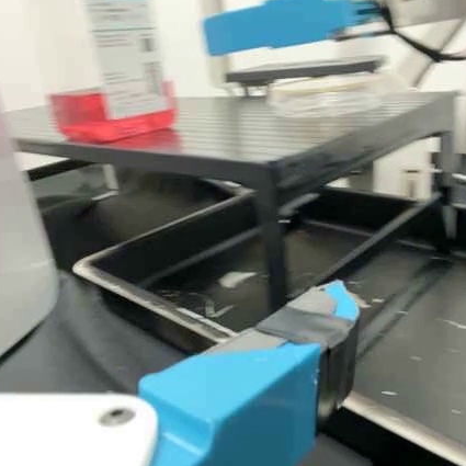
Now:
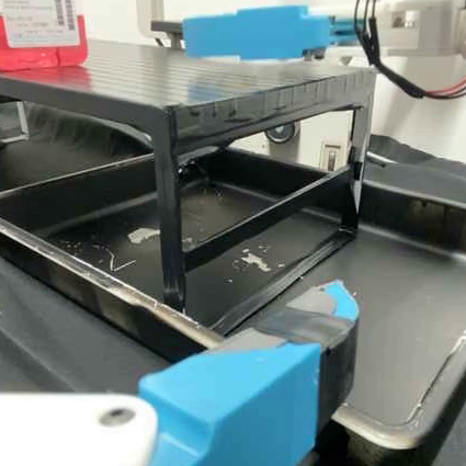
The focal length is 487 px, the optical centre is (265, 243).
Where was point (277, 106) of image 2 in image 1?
[366, 145]
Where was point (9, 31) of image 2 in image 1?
[109, 105]
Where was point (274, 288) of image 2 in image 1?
[375, 326]
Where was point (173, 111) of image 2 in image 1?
[275, 165]
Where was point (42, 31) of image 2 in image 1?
[137, 101]
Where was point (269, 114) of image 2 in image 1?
[360, 153]
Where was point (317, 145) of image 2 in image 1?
[395, 172]
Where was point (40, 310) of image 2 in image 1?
[150, 362]
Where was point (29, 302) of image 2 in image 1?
[139, 354]
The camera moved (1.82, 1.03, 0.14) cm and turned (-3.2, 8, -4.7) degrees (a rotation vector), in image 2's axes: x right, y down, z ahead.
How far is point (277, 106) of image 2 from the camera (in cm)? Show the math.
In image 1: (366, 145)
Lens distortion: small
Corrected for the turn = (366, 145) rotated by (3.2, -8, 4.7) degrees = (306, 124)
Shift in x = 306 − 277 = 29 px
Pixels from centre = 306 − 265 = 41 px
Depth = (focal length × move right − pixels from centre × move ahead) / shift = (487 × 1.82 − 41 × 0.14) / 29 = (886.34 − 5.74) / 29 = 880.6 / 29 = 30.4 cm
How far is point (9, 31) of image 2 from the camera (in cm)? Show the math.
In image 1: (109, 105)
Lens distortion: too large to triangulate
Depth ≈ 30.8 cm
